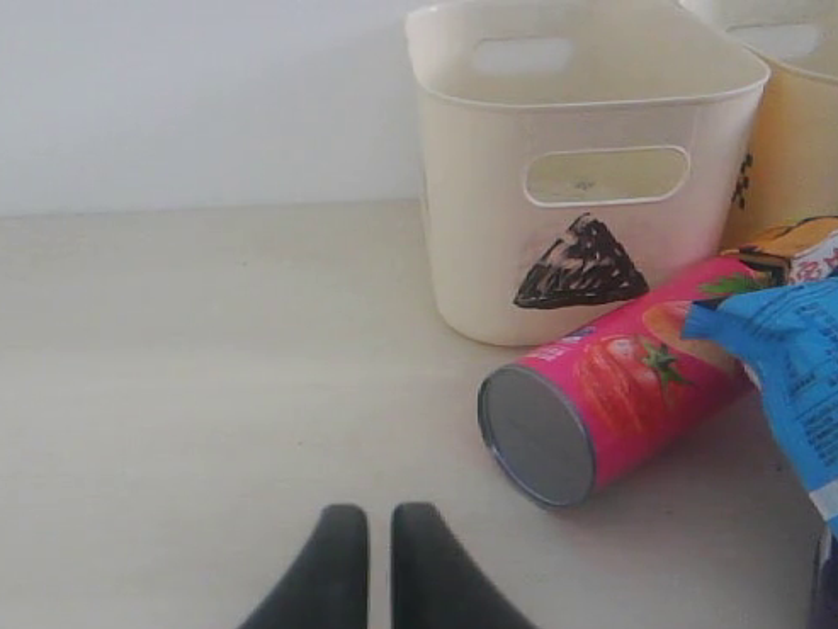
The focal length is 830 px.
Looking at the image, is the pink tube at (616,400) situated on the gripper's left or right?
right
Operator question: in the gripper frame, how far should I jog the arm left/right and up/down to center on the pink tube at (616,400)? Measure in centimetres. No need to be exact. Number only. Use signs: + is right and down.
[10, 6]
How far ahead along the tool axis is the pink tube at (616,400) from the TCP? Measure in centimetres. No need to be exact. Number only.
22
